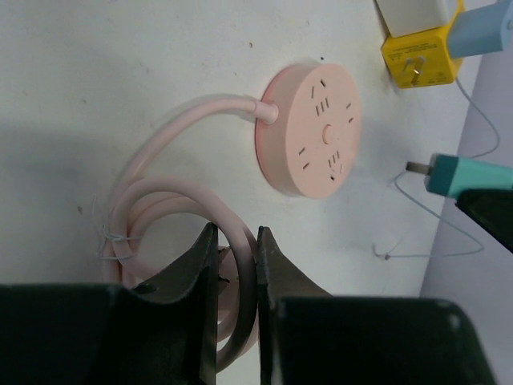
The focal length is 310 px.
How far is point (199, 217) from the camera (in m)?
0.20
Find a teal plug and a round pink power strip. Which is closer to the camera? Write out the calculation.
Teal plug: pixel (451, 176), depth ≈ 19.9 cm
Round pink power strip: pixel (307, 150), depth ≈ 22.5 cm
Compare the depths: 19.9 < 22.5
Closer to the camera: teal plug
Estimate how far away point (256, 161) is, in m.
0.23
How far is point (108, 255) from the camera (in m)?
0.16
